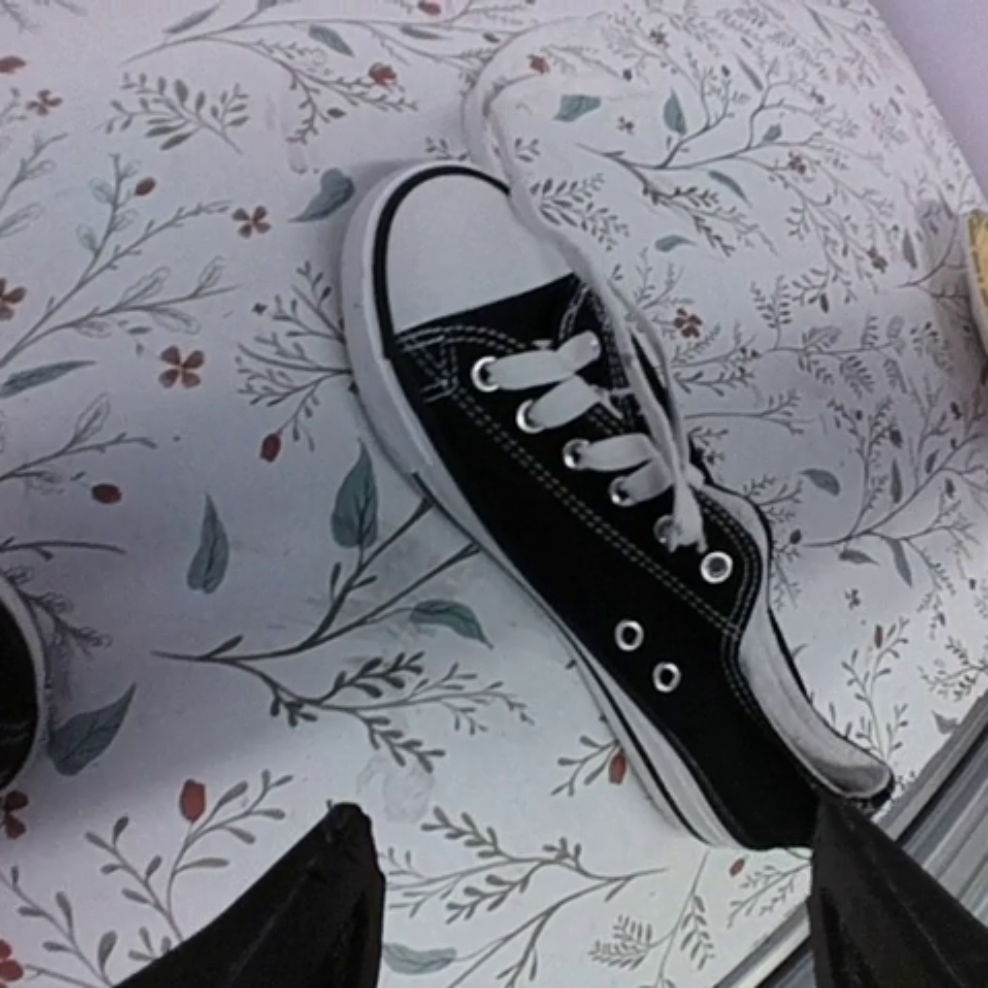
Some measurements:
[request] For the gripper to line up with the black sneaker at (512,401), what vertical move in the gripper frame is needed?
[1] 27 mm down
[2] 27 mm up
[reply] 2
[request] The black sneaker at (512,401), left of the hand or right of it?
[1] left
[2] right
[reply] 1
[request] how much further does the gripper need to advance to be level with the black sneaker at (512,401)
[1] 332 mm
[2] 197 mm
[3] 116 mm
[4] 563 mm
[reply] 3
